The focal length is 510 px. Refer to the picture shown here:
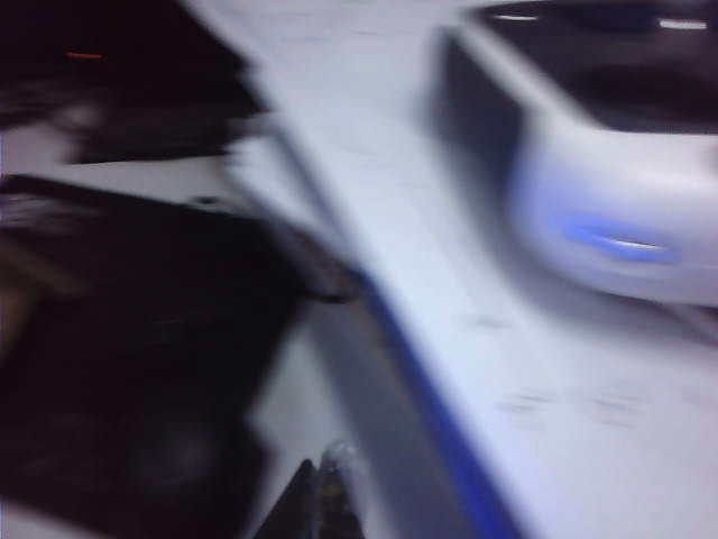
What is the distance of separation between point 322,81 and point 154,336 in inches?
5.81

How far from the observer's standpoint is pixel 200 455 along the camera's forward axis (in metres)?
0.214

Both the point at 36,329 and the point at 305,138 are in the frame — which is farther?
the point at 36,329

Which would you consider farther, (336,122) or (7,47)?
(7,47)

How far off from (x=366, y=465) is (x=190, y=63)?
0.357m

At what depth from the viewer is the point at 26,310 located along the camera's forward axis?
251 mm

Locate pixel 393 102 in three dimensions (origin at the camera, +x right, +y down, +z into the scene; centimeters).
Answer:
(1.3, -7.6, 23.4)

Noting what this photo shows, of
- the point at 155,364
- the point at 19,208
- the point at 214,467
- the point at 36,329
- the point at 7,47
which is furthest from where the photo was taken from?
the point at 7,47

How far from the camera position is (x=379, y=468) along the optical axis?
230 mm

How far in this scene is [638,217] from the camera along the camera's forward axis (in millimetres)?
119

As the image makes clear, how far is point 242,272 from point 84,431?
0.121 metres

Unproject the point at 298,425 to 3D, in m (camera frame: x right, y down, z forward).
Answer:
(-0.032, 0.075, 0.244)

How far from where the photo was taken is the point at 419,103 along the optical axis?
0.764ft

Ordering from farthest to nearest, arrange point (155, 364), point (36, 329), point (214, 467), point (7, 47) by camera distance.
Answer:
point (7, 47), point (36, 329), point (155, 364), point (214, 467)

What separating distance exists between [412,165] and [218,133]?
0.273m

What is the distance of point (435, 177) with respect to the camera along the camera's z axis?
0.196 meters

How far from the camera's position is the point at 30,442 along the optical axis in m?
0.231

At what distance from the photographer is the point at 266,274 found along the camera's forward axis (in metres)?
0.316

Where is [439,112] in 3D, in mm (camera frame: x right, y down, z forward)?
(33, -69, 227)

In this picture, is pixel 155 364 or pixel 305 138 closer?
pixel 305 138

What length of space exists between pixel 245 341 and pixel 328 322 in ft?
0.154

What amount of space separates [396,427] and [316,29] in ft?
0.707

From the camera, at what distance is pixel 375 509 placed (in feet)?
0.714
